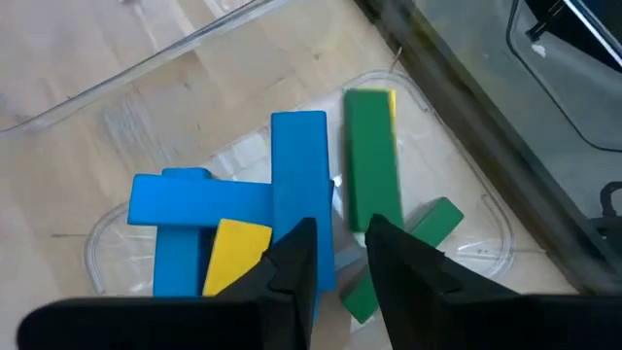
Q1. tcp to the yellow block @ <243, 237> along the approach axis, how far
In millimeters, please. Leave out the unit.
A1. 34

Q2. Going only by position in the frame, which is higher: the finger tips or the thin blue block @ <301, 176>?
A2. the thin blue block @ <301, 176>

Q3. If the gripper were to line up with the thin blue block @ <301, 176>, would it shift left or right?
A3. left

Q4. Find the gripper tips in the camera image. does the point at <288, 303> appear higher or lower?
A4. lower

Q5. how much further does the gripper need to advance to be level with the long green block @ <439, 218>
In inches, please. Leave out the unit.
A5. 2.0

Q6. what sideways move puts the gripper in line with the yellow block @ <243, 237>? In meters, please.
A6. 0.043 to the left

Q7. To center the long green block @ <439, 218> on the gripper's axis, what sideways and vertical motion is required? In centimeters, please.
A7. 5.6 to the right / 2.2 down

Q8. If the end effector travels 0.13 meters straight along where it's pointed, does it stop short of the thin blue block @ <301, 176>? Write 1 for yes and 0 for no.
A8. 0

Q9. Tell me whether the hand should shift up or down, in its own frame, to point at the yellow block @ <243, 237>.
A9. down

